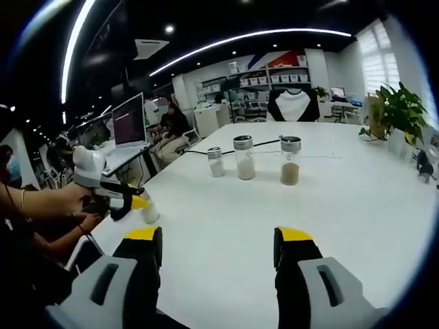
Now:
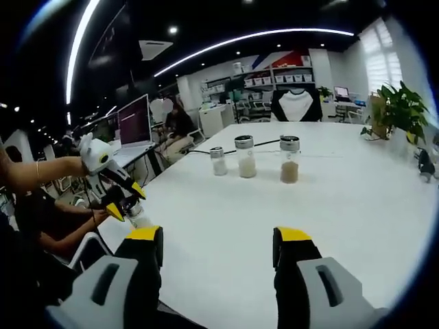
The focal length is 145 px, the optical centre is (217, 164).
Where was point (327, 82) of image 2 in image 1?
[323, 82]
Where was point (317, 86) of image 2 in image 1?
[313, 86]
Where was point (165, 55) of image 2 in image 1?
[161, 54]
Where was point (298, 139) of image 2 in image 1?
[299, 140]
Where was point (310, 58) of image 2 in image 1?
[306, 58]
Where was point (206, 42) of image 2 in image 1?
[202, 42]
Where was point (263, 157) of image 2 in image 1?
[262, 158]
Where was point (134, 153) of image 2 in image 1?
[128, 154]
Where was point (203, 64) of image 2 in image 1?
[199, 63]
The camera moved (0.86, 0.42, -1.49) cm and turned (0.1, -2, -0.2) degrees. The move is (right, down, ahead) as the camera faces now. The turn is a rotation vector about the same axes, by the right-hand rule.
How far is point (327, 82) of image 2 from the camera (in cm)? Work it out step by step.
Match in image 1: (323, 82)
Lens distortion: too large to triangulate
Depth ≈ 291.1 cm
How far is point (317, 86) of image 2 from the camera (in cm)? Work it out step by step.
Match in image 1: (313, 86)
Lens distortion: too large to triangulate
Depth ≈ 317.4 cm
